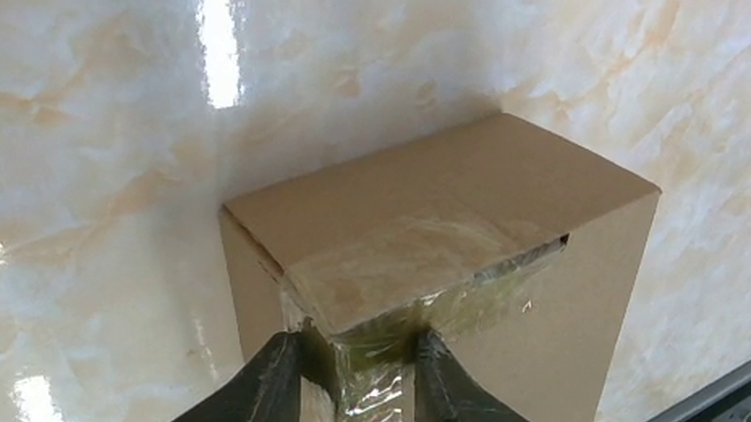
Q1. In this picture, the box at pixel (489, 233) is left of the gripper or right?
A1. right

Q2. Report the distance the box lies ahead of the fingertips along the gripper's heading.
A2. 2.2 cm

